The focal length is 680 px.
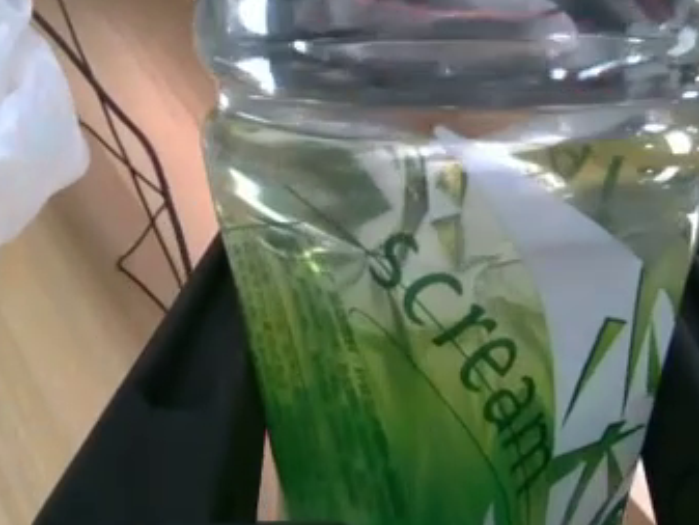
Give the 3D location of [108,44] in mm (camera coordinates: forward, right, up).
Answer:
(660, -229, 210)

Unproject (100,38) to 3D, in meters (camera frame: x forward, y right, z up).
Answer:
(0.666, -0.239, 0.217)

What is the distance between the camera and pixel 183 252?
54.0 centimetres

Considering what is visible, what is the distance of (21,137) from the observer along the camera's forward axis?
0.277 m

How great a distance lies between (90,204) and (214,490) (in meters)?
0.484

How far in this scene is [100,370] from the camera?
0.366 meters

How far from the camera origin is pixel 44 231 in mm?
432

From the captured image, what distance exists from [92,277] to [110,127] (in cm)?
20.1

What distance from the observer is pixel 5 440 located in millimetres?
273

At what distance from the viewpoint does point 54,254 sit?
1.379 feet

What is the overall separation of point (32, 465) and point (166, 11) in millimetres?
482

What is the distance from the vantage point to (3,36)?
0.349 metres

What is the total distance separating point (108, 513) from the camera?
0.230ft

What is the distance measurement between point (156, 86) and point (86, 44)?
10.2 cm

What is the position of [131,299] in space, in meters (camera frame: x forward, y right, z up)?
(0.459, -0.142, -0.024)

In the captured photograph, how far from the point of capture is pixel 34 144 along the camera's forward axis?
28.6 cm

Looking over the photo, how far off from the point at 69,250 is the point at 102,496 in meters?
0.399
